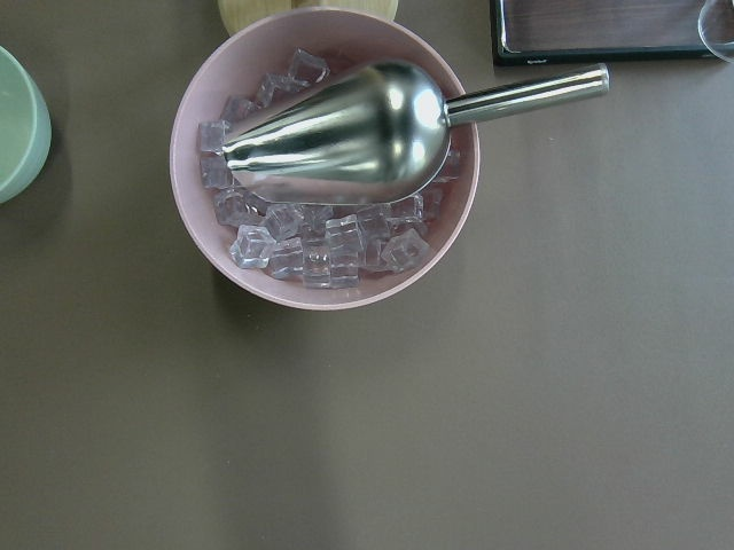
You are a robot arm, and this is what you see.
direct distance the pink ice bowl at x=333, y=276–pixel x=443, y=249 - 3.5 in.
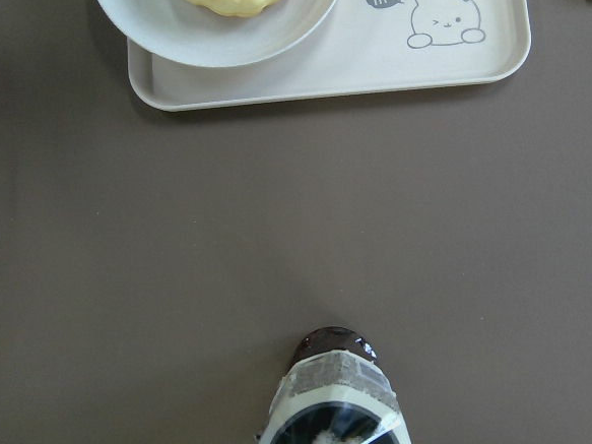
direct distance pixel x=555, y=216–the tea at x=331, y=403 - 10.1 in.
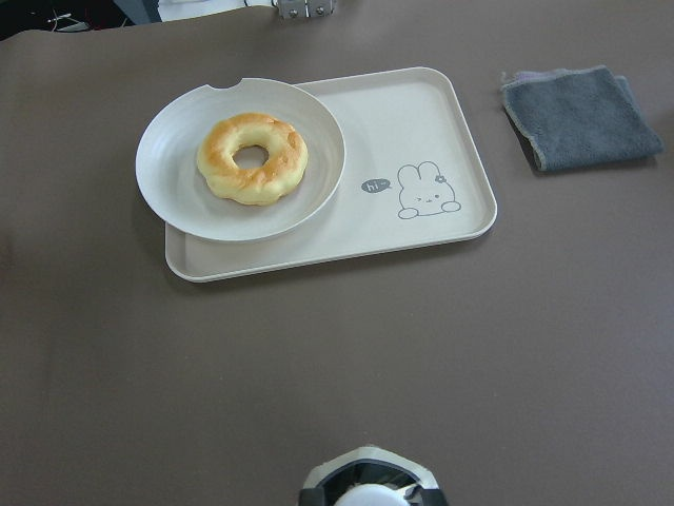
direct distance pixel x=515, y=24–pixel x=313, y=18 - 9.6 in.
